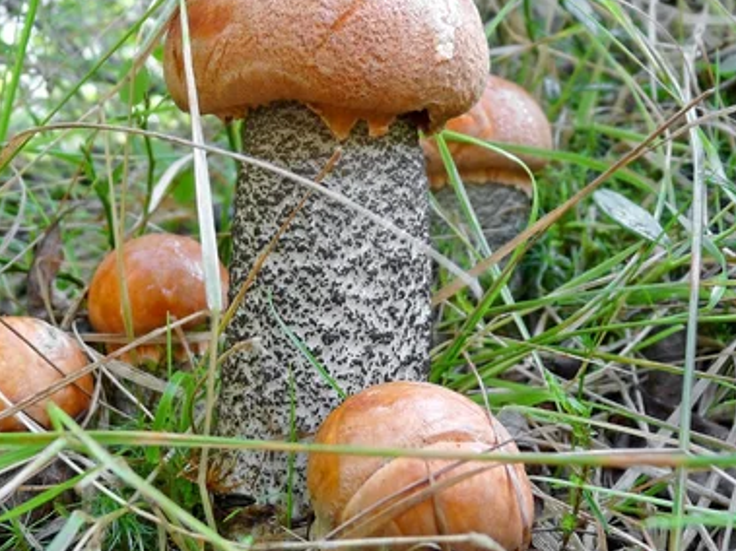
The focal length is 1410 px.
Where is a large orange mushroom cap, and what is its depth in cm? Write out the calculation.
Location: (333, 30)
Opposite edges: (173, 22), (484, 37)
Apparent size = √((484 − 173)² + (37 − 22)²) = 311 px
Real size ≈ 7.1 cm
Depth = focal length × real size ÷ apparent size = 1410 × 7.1 ÷ 311 = 32.2 cm
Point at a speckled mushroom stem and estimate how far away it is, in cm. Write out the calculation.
Location: (319, 290)
Opposite edges: (276, 511), (362, 123)
Apparent size = √((362 − 276)² + (511 − 123)²) = 397 px
Real size ≈ 9.6 cm
Depth = focal length × real size ÷ apparent size = 1410 × 9.6 ÷ 397 = 34.1 cm
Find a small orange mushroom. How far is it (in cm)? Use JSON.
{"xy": [2, 371], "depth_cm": 34.9}
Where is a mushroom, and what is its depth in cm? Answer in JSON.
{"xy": [346, 129], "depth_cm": 33.2}
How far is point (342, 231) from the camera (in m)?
0.339
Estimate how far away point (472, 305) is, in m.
0.415
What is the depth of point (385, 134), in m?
0.340
